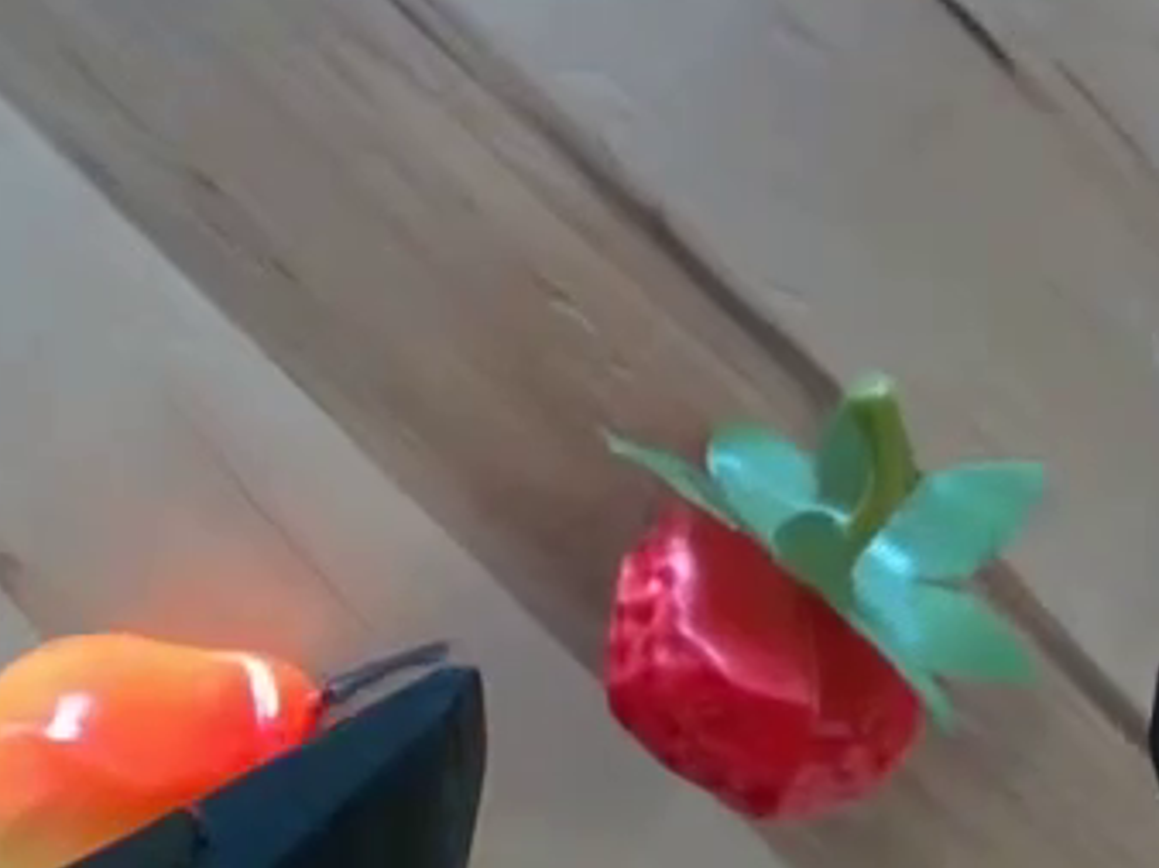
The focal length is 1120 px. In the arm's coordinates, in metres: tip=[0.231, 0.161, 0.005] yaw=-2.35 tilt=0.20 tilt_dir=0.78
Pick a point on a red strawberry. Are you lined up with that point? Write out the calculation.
Red strawberry: at (780, 639)
Going straight down, the gripper lands at: (843, 699)
Gap right in the image: about -0.004 m
Gap up in the image: about 0.011 m
Image right, in the arm's axes = (cos(yaw), sin(yaw)) = (cos(-2.35), sin(-2.35)) = (-0.703, -0.711)
Image up, in the arm's axes = (-sin(yaw), cos(yaw)) = (0.711, -0.703)
Move = gap right * image right + gap up * image up = -0.004 * (-0.703, -0.711) + 0.011 * (0.711, -0.703) = (0.011, -0.005) m
Target = tip + move = (0.231, 0.161) + (0.011, -0.005) = (0.242, 0.156) m
Distance to move = sqrt(0.011^2 + (-0.005)^2) = 0.012 m
Lined up (within 0.02 m)? 0.012 < 0.02, so yes
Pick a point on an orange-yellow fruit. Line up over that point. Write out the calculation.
Orange-yellow fruit: at (108, 746)
Going straight down, the gripper lands at: (843, 699)
Gap right in the image: about -0.072 m
Gap up in the image: about -0.005 m
Image right, in the arm's axes = (cos(yaw), sin(yaw)) = (cos(-2.35), sin(-2.35)) = (-0.703, -0.711)
Image up, in the arm's axes = (-sin(yaw), cos(yaw)) = (0.711, -0.703)
Move = gap right * image right + gap up * image up = -0.072 * (-0.703, -0.711) + (-0.005) * (0.711, -0.703) = (0.047, 0.055) m
Target = tip + move = (0.231, 0.161) + (0.047, 0.055) = (0.278, 0.216) m
Distance to move = sqrt(0.047^2 + 0.055^2) = 0.072 m
Lined up before the move (within 0.02 m)? 0.072 >= 0.02, so no
